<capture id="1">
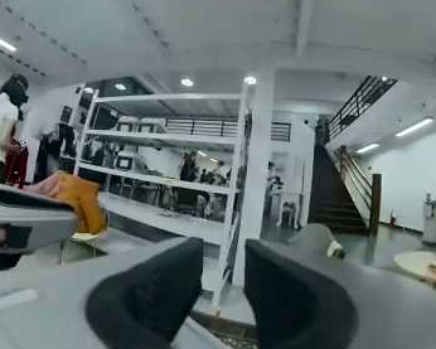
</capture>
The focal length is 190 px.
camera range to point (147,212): 7 feet
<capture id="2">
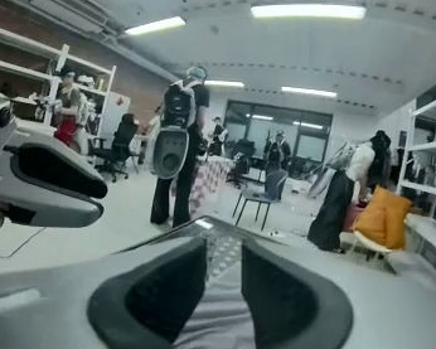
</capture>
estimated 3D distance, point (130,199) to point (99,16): 11 feet
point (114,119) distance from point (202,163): 9 feet
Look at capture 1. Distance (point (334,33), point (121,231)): 12 feet
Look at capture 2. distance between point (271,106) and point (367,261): 14 feet
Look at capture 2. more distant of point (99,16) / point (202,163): Point (99,16)
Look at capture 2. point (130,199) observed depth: 9 feet
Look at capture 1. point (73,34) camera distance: 7 feet
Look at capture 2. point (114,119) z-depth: 12 feet
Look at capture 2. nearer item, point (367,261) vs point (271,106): Point (367,261)
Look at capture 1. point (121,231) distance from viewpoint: 8 feet
